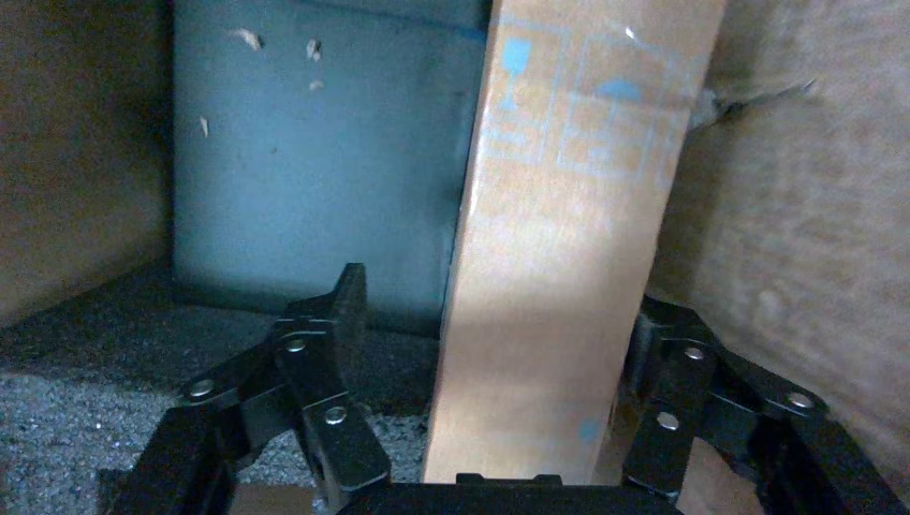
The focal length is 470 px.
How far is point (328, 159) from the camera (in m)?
0.258
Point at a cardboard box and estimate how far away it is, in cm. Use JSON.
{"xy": [598, 63], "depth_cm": 10.9}
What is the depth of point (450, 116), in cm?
25.3
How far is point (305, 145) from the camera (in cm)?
25.5
